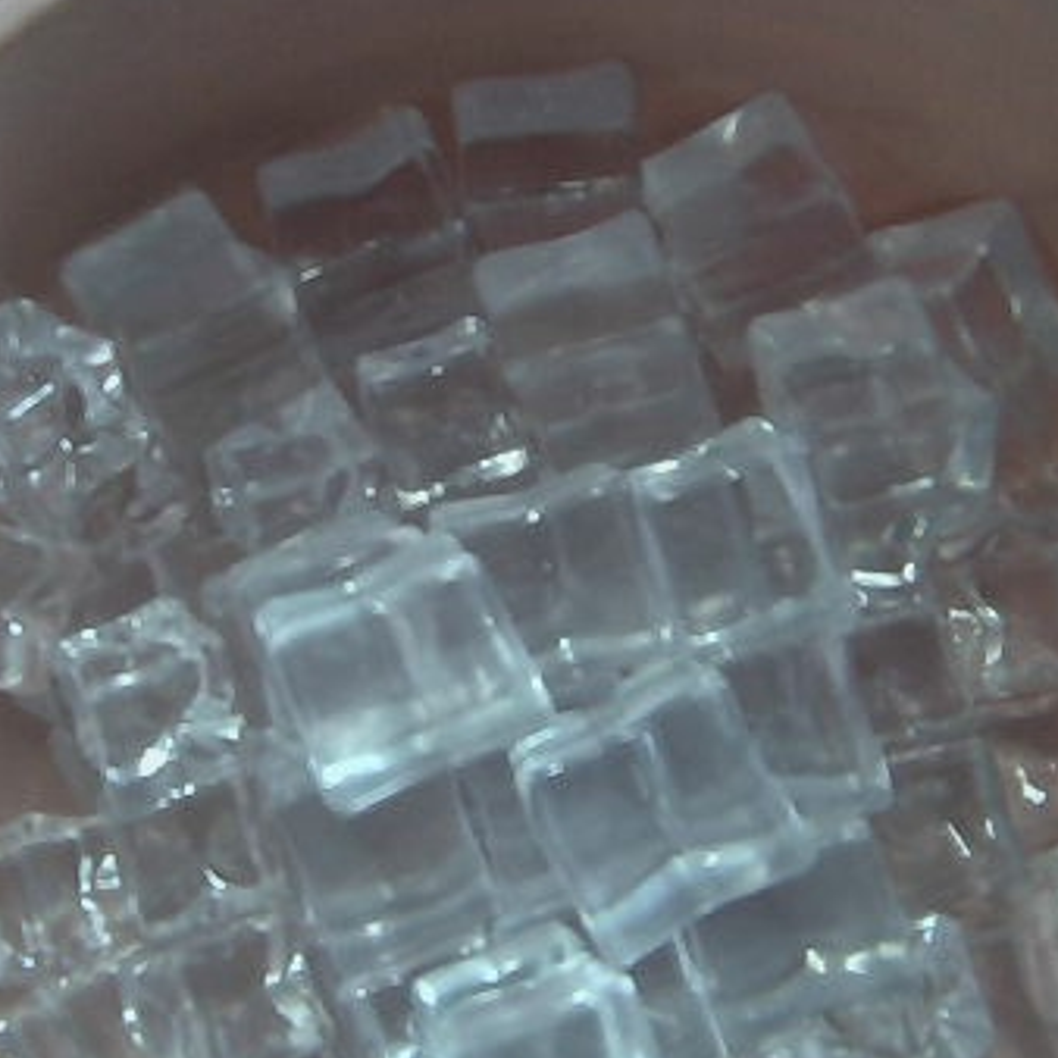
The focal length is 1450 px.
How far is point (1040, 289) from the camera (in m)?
0.18
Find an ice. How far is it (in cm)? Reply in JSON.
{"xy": [662, 759], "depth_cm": 16.7}
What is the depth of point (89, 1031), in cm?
18.5
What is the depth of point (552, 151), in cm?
18.1
